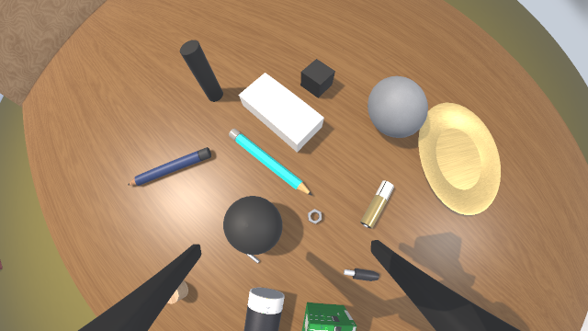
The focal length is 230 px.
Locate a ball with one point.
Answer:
[253,225]

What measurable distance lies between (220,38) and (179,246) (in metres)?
0.29

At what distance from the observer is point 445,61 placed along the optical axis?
0.924ft

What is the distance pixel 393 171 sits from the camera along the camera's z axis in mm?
235

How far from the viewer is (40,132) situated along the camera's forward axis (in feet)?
0.85

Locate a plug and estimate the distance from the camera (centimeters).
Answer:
(362,274), 19.6 centimeters

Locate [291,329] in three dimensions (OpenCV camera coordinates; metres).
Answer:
(-0.002, 0.170, 0.191)

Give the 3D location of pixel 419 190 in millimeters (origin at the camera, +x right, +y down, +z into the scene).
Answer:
(142, 29, 229)

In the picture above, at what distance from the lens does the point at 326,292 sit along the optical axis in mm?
202

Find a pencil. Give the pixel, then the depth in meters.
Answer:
(268, 161), 0.228 meters

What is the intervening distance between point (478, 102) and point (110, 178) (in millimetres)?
549

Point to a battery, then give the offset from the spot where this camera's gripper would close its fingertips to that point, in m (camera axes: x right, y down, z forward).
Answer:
(264, 310), offset (-0.022, 0.082, 0.057)

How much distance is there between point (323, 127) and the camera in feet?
0.82

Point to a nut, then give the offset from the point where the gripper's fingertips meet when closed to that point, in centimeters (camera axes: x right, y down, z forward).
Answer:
[316, 211], offset (2.6, 0.1, 10.6)

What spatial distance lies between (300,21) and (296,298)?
1.201 ft

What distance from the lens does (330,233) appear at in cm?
21.9

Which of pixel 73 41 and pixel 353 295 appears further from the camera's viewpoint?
pixel 73 41

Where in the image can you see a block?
(281, 111)

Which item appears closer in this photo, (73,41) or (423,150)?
(423,150)

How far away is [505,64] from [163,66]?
0.65m

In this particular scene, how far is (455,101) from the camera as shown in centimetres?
26.1

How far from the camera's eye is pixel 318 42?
284 mm

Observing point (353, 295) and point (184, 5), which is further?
point (184, 5)
